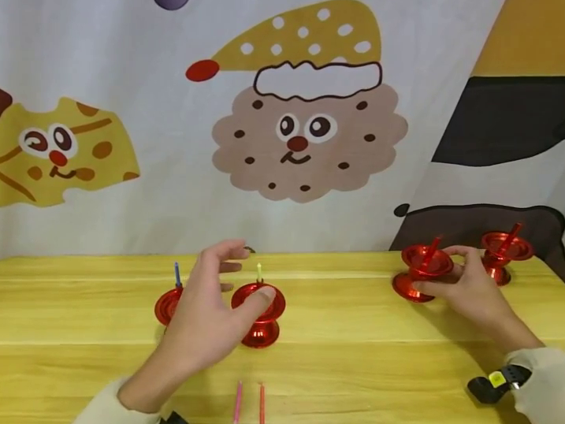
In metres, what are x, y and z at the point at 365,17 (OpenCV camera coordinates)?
(0.090, -0.236, 0.426)

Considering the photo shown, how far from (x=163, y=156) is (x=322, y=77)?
0.244m

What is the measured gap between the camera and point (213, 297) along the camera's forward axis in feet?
1.099

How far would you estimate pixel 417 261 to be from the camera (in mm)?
615

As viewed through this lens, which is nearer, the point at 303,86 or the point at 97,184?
the point at 303,86

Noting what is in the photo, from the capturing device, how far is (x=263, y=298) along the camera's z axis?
1.138 feet

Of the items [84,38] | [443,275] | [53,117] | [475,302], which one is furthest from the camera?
[443,275]

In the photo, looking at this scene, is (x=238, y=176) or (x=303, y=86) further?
(x=238, y=176)

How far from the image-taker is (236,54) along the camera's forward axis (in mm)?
429

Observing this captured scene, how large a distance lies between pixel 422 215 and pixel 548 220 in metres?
0.237

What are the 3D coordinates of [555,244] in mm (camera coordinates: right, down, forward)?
(481, 66, 728)

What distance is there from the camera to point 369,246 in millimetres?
726

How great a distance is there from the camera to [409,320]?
0.595m

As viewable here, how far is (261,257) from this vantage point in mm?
674

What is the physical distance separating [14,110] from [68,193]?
157 mm

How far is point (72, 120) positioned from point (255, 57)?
0.824 ft

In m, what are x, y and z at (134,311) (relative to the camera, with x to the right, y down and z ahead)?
(-0.228, 0.170, 0.543)

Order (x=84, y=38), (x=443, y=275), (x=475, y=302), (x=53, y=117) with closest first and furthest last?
(x=84, y=38)
(x=53, y=117)
(x=475, y=302)
(x=443, y=275)

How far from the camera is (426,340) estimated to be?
0.566 m

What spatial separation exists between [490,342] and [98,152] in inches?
25.00

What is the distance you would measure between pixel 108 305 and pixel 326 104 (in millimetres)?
463

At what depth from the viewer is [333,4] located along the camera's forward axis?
1.350 feet

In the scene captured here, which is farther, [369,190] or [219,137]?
[369,190]
